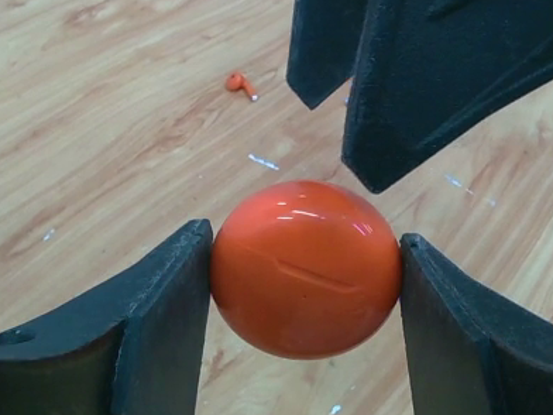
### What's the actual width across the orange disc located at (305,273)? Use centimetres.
4.6 centimetres

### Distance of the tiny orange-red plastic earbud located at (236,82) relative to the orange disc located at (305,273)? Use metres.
0.358 metres

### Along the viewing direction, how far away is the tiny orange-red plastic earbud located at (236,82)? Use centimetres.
46.7 centimetres

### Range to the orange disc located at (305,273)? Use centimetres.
12.9 centimetres

